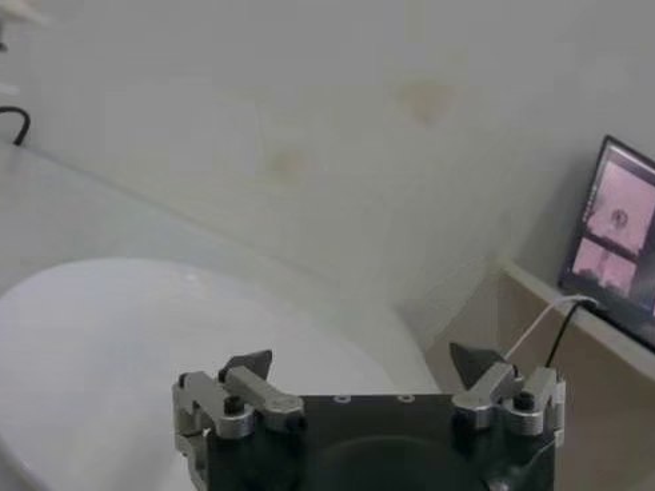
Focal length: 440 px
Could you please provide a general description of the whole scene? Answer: A black and silver gripper with two fingers appears at the bottom of the view, and a large, smooth, round white object lies at the lower left. Behind them is a pale wall with a few faint brownish marks. At the right, a dark-framed screen showing pinkish images stands on a ledge above a brownish surface, with a white cable and a black cable nearby.
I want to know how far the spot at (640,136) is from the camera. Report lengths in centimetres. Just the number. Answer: 72.4
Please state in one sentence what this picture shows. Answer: The picture shows a two-fingered gripper in front of a large, round white object, with a pale wall behind and a lit screen at the right.
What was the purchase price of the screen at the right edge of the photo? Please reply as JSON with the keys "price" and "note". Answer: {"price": null, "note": "The purchase price of the screen cannot be determined from the photo."}
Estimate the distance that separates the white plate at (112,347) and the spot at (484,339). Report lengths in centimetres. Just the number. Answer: 63.9
